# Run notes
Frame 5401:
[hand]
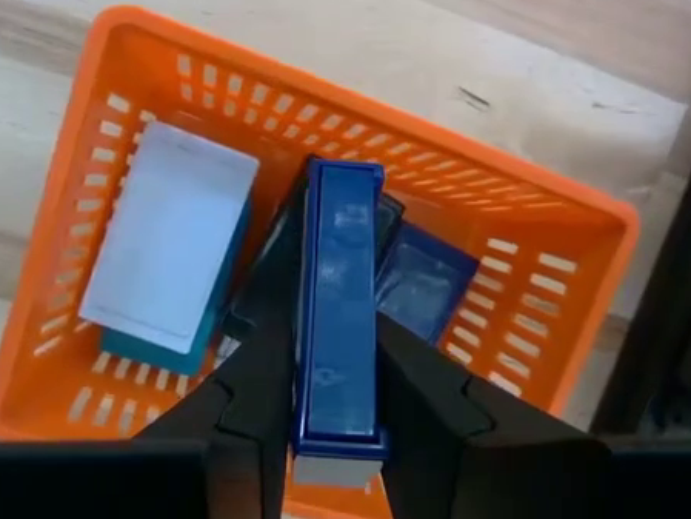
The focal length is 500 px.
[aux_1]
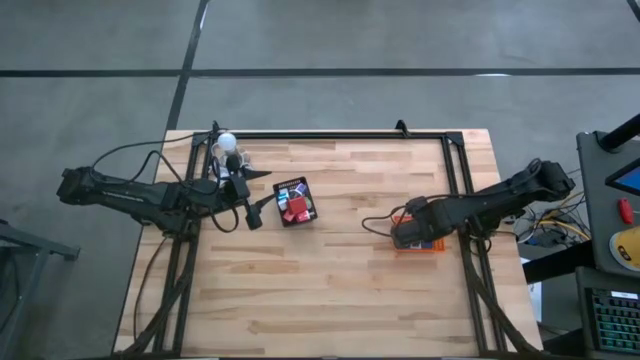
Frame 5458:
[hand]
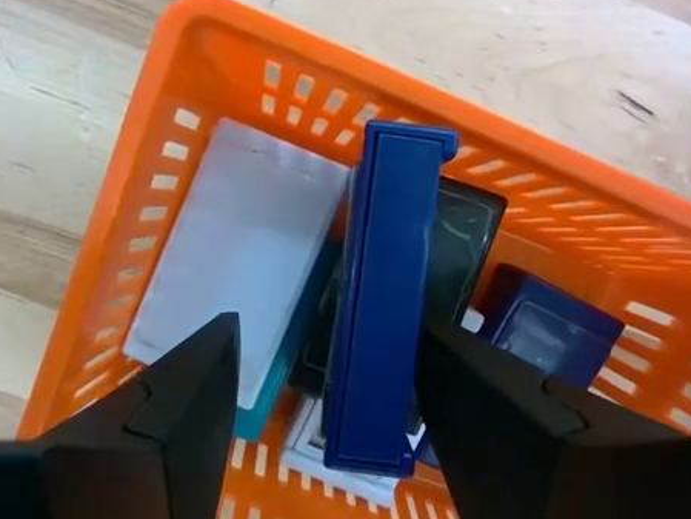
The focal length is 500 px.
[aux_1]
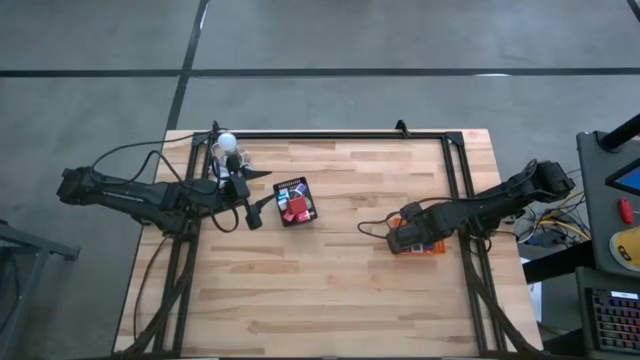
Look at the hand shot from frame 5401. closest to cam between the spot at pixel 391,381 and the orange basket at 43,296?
The spot at pixel 391,381.
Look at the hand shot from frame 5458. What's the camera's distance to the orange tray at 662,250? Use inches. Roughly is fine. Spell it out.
Five inches.
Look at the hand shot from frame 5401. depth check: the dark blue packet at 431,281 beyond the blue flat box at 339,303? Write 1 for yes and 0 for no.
1
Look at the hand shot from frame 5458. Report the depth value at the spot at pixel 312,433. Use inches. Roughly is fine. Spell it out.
Five inches.
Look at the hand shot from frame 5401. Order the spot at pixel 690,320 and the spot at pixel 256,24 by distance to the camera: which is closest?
The spot at pixel 256,24.
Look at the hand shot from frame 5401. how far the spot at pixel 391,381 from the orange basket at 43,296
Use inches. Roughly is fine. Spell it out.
Four inches.
